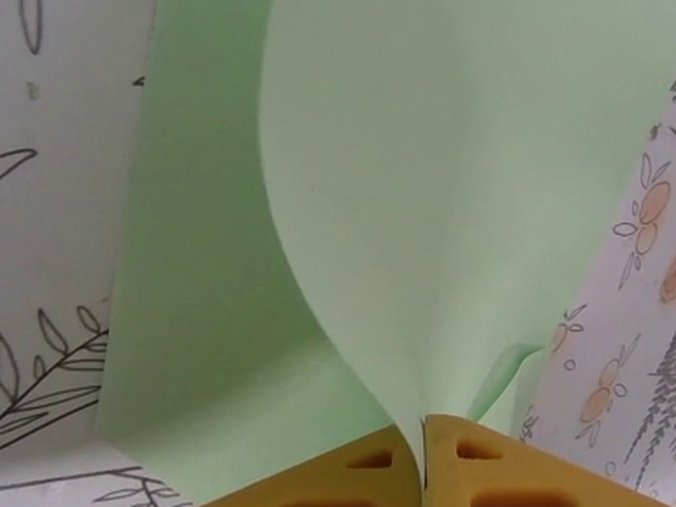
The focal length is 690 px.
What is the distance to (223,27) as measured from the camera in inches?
3.10

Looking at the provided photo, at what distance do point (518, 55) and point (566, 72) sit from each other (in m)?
0.01

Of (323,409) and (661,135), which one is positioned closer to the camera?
(323,409)

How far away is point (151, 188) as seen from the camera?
0.08 m

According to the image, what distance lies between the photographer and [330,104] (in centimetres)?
9.3

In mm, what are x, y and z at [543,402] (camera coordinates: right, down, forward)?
(51, 37, 169)

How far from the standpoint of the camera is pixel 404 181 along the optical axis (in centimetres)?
10.8

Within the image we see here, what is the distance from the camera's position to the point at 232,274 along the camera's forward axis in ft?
0.31

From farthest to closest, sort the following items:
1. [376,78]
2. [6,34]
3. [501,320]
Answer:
1. [501,320]
2. [376,78]
3. [6,34]

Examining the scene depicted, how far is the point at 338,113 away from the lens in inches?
3.72

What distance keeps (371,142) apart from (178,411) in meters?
0.05

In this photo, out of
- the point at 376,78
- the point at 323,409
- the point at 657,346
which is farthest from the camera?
the point at 657,346

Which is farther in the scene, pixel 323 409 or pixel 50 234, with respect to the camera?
pixel 323 409

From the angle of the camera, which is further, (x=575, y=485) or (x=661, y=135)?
(x=661, y=135)

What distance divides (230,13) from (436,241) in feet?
0.18

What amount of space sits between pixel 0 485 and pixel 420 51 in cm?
7.8

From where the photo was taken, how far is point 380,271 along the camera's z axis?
0.369 feet

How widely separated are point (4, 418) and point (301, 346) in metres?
0.04

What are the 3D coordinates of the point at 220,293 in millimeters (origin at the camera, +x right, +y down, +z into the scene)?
(-15, 5, 95)

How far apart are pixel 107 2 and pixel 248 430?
0.07 m

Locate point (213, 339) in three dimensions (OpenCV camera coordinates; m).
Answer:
(-0.017, 0.012, 0.098)

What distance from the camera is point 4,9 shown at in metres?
0.07

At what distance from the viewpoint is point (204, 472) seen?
10.8 cm
